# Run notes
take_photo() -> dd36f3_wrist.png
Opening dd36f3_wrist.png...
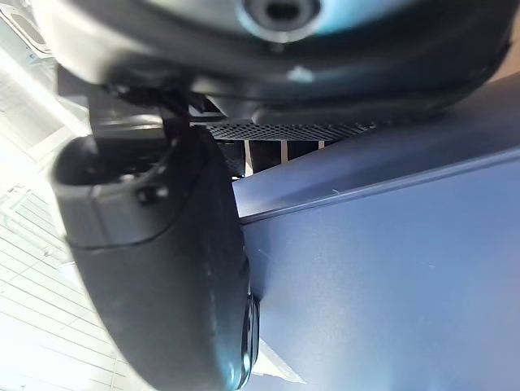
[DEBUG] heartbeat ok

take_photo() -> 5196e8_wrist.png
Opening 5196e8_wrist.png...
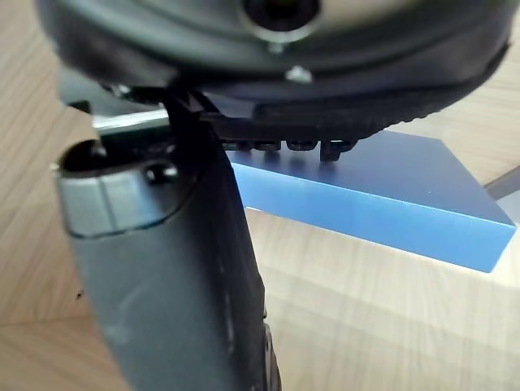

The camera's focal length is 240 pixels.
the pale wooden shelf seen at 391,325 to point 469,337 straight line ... 3.7 inches
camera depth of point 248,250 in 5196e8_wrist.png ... 2.9 inches
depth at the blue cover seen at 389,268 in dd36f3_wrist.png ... 3.0 inches
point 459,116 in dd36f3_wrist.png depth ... 2.5 inches
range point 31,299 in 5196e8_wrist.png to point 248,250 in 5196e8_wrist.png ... 12.1 inches
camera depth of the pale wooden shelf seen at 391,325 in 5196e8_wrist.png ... 12.6 inches
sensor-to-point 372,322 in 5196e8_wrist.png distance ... 12.8 inches
